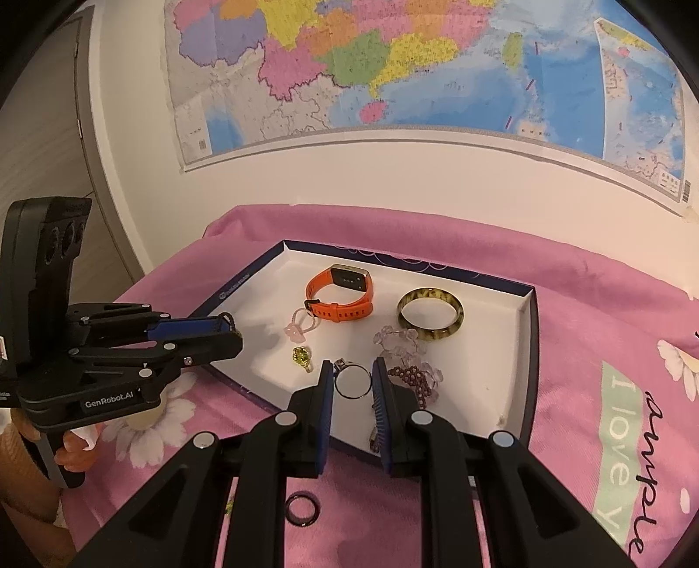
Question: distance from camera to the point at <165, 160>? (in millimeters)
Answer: That's 526 mm.

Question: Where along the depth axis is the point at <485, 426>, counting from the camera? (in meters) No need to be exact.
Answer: Approximately 0.15 m.

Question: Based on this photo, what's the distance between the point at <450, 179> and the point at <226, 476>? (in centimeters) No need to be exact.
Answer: Best guess: 33 cm.

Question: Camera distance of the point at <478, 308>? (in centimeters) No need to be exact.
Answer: Looks like 24 cm.

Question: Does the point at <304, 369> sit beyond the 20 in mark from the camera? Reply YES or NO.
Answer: NO

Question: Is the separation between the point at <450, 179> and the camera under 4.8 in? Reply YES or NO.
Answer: NO

